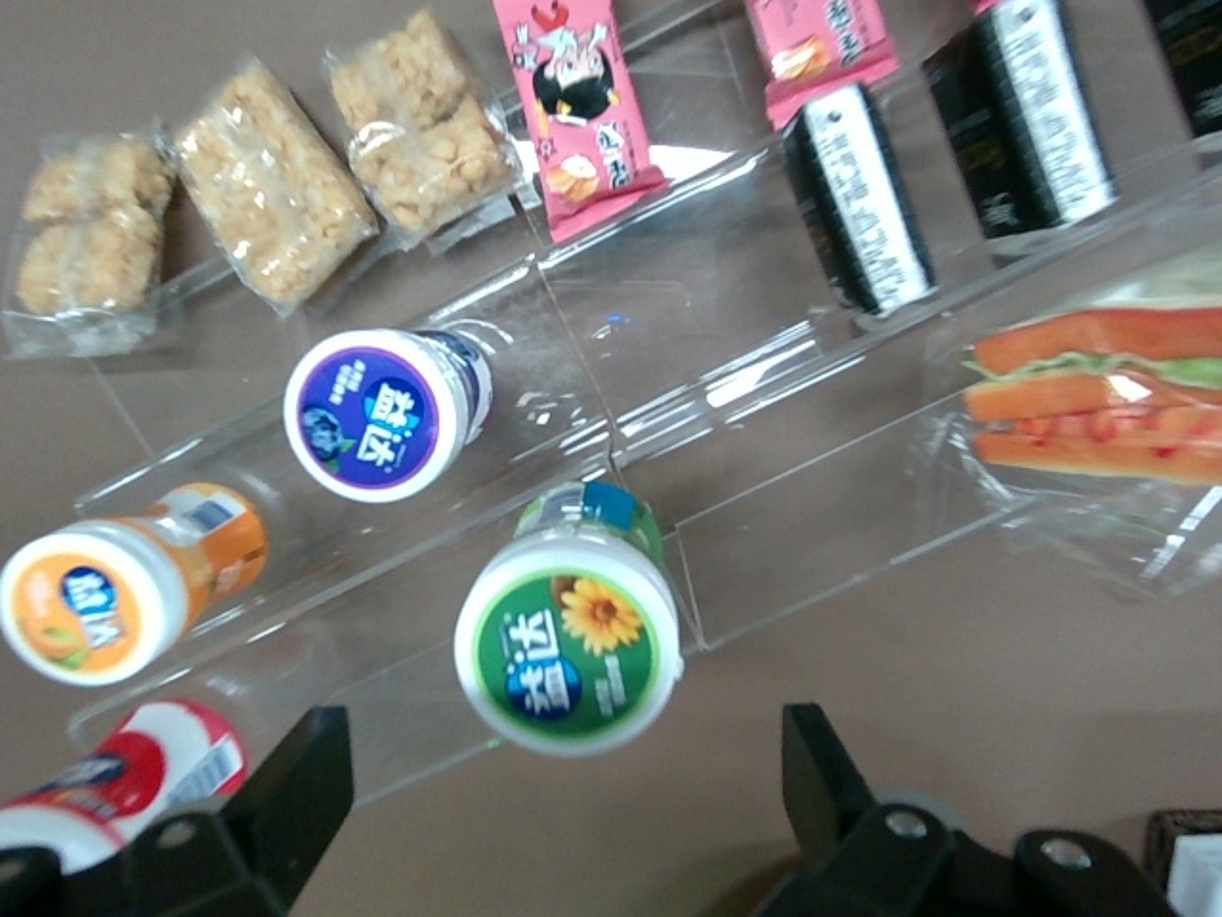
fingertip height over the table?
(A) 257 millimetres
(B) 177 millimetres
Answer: A
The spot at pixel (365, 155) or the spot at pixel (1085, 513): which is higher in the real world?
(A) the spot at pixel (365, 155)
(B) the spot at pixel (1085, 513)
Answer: B
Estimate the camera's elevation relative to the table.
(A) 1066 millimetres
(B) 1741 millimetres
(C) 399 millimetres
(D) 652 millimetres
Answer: C
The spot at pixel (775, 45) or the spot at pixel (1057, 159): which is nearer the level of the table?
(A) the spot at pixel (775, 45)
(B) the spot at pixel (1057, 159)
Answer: A
